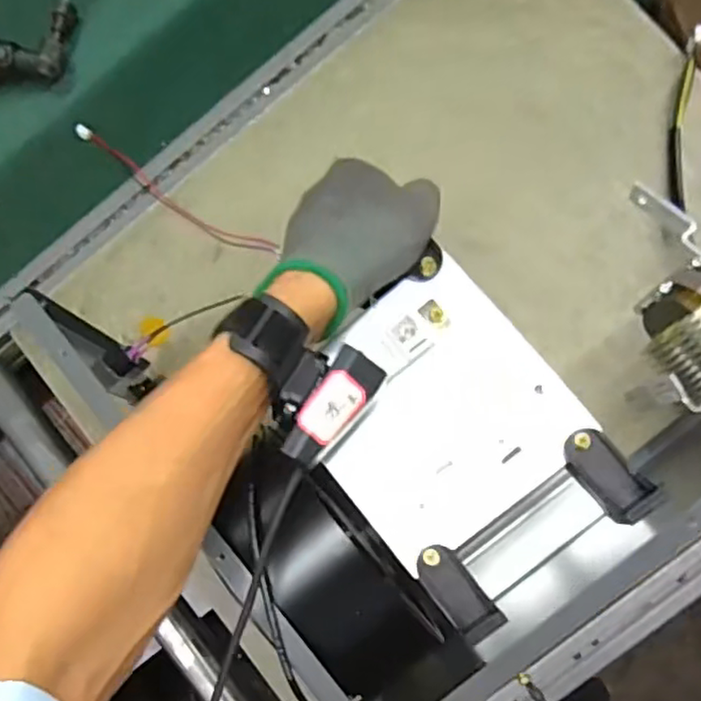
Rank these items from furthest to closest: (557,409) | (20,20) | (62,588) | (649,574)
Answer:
(20,20), (649,574), (557,409), (62,588)

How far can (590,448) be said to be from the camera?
0.385 meters

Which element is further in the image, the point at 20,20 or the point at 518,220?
the point at 20,20

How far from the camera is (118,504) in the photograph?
0.263 metres

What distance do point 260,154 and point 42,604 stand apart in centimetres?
57.4

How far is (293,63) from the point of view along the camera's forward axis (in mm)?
749

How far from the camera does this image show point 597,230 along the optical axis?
0.675 metres

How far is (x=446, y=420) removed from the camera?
40.9 centimetres

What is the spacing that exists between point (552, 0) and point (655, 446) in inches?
17.76

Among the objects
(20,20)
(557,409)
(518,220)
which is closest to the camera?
(557,409)

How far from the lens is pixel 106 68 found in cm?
76.7

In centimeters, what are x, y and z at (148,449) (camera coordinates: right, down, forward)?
(-9.1, 4.5, 28.0)

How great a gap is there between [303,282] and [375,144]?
16.33 inches

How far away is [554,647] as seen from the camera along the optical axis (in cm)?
58.4

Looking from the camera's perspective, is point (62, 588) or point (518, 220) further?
point (518, 220)

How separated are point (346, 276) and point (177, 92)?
51.4 cm

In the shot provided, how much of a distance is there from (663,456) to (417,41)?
478 millimetres

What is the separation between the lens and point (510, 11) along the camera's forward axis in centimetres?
73.4

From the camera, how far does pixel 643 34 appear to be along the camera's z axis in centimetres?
72.4

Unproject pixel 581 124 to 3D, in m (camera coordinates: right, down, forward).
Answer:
(0.220, -0.208, 0.703)

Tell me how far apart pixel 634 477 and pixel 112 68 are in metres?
0.687

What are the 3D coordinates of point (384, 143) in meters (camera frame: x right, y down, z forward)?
(0.031, -0.202, 0.726)

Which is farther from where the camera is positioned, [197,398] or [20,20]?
[20,20]
